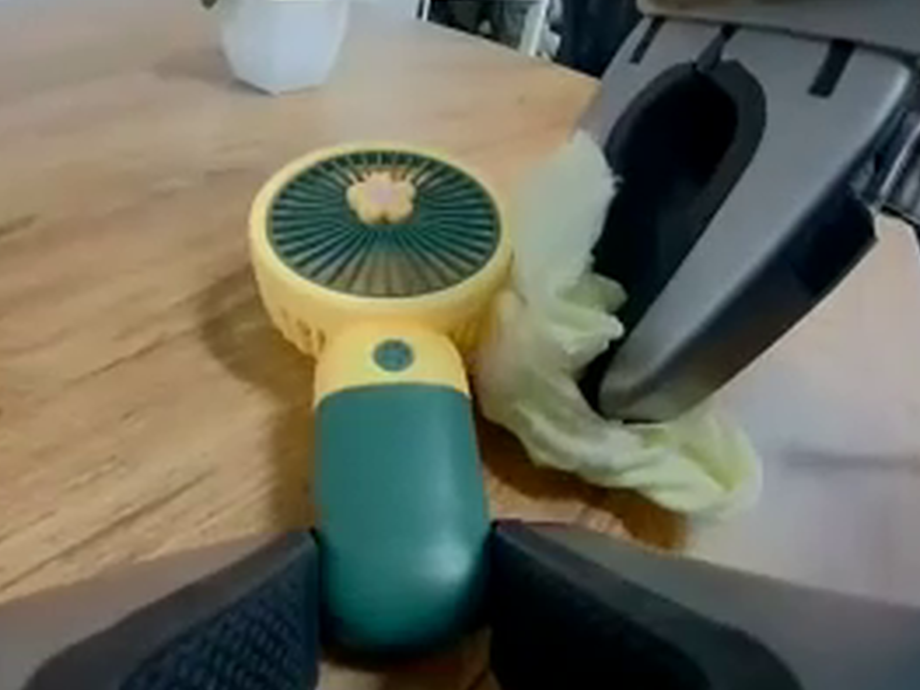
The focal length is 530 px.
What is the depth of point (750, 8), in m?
0.109
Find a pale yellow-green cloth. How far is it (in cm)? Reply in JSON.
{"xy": [550, 327], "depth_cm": 12.2}
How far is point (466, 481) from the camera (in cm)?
10.5
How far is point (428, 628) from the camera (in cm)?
9.1
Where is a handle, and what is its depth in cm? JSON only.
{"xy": [404, 506], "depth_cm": 9.9}
